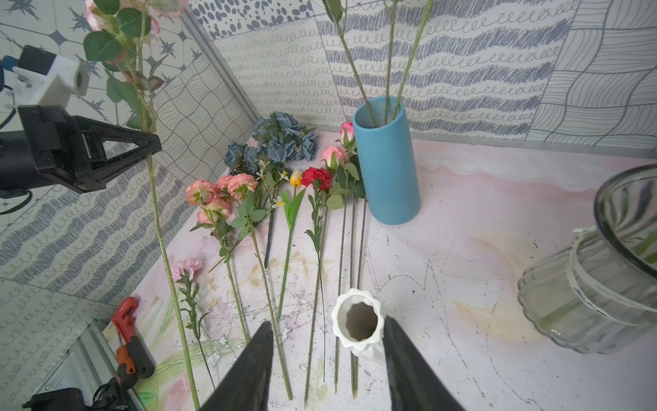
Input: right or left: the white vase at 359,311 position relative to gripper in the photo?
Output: Right.
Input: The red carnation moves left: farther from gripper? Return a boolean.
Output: True
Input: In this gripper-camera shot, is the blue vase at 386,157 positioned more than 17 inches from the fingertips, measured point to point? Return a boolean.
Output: False
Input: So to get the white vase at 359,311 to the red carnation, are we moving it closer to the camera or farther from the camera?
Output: Farther.
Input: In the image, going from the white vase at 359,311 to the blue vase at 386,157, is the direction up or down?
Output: Up.
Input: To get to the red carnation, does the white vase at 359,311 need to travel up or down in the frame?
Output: Up.
